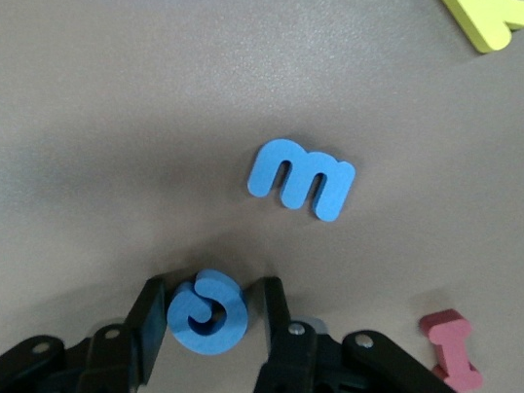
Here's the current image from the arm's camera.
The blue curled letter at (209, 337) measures 3.2 cm across.
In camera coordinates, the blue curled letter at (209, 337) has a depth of 14.9 cm.
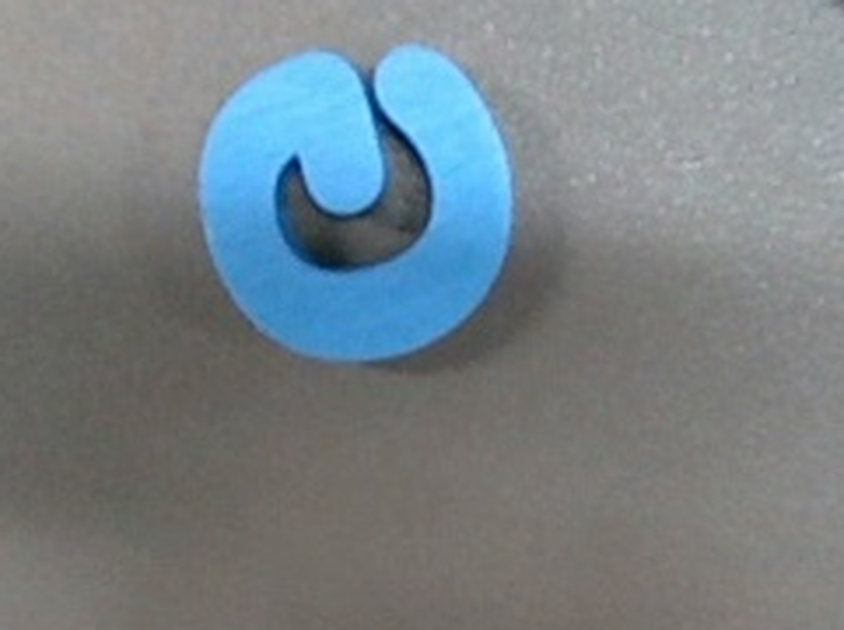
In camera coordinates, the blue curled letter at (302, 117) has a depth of 13.5 cm.
